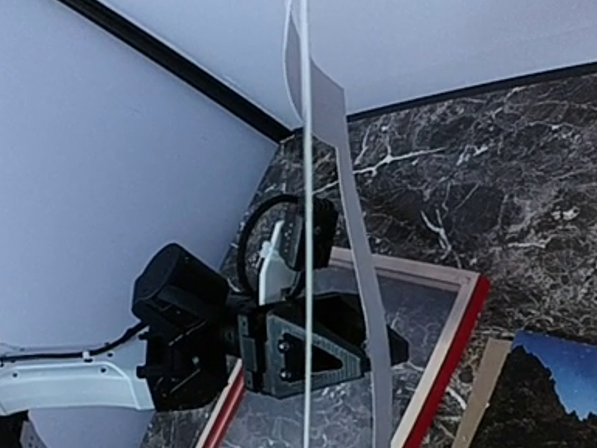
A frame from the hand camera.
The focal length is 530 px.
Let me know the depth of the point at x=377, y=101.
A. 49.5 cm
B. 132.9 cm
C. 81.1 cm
C
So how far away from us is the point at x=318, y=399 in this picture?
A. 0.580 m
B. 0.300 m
A
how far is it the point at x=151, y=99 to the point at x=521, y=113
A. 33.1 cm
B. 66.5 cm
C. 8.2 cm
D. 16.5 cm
B
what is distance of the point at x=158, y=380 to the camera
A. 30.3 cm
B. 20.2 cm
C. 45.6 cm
C
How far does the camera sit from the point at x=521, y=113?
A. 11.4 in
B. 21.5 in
B
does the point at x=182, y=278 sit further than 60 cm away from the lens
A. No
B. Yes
A
